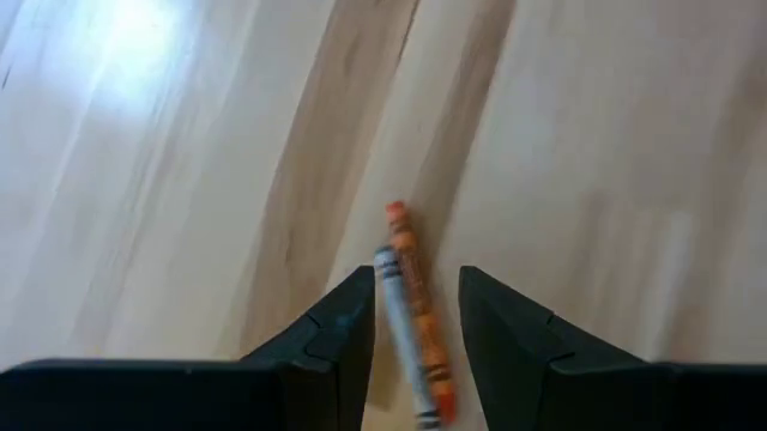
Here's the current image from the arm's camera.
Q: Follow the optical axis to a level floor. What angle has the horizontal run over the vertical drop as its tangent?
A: 16 degrees
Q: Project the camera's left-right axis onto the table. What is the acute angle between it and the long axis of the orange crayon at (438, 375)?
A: 76 degrees
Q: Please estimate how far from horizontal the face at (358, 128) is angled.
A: 0 degrees
